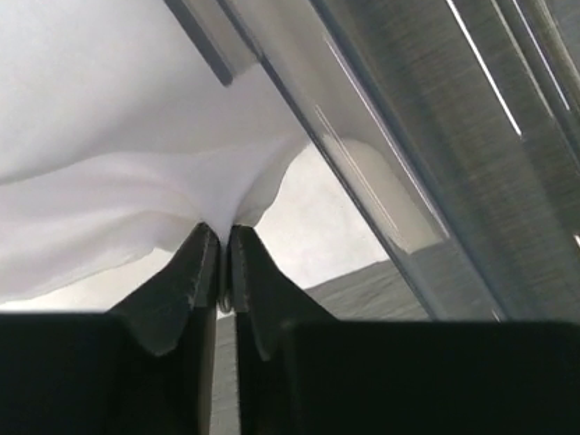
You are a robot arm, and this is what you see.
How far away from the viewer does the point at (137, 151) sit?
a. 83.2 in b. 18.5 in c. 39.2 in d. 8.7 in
d
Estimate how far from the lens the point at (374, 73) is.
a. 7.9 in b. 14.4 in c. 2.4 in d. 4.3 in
a
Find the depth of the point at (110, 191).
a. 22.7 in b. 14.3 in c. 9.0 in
c
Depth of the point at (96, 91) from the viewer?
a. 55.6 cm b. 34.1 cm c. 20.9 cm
c
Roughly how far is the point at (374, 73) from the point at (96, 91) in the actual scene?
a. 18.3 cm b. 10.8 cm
b
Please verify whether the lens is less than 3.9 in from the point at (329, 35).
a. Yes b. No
b
